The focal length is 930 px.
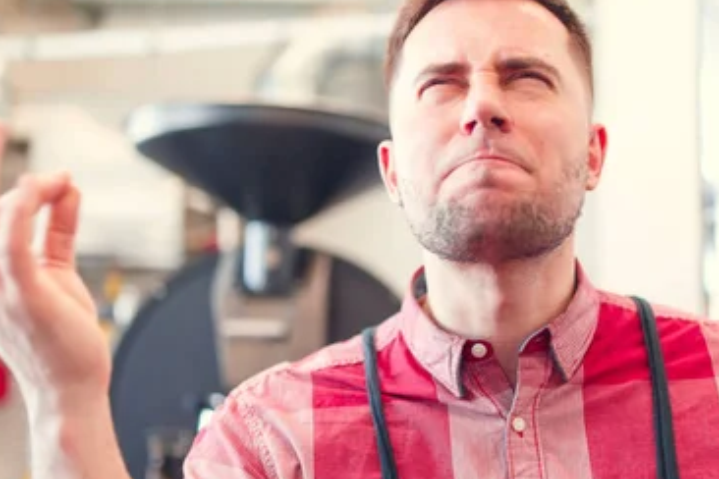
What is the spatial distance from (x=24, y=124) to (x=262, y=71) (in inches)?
24.3

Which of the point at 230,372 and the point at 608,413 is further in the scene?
the point at 230,372

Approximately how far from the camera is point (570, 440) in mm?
840

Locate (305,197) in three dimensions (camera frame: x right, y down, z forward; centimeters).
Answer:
(-8, -6, 136)

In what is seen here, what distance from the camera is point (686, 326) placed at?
916mm

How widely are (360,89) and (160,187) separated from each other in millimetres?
610

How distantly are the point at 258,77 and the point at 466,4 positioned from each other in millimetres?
1641

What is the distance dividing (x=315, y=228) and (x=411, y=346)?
6.02 feet

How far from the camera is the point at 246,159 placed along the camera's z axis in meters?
1.27

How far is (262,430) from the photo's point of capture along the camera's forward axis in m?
0.88

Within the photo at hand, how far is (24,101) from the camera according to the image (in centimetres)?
281

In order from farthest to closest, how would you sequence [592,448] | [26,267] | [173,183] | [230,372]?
[173,183]
[230,372]
[592,448]
[26,267]

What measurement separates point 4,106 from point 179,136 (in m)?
1.50

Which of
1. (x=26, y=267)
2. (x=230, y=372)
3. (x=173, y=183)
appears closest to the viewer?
(x=26, y=267)

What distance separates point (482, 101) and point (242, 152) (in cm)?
48

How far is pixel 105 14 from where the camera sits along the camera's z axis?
10.1 ft

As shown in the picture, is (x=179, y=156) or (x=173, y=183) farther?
(x=173, y=183)

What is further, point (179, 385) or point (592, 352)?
point (179, 385)

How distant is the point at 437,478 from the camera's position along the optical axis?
0.84 meters

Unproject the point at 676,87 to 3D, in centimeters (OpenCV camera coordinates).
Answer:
(70, -34, 201)

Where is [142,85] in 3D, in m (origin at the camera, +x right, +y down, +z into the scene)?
(-0.65, -0.46, 2.91)

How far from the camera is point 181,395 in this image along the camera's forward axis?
4.47 feet

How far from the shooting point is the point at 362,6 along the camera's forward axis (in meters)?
2.81
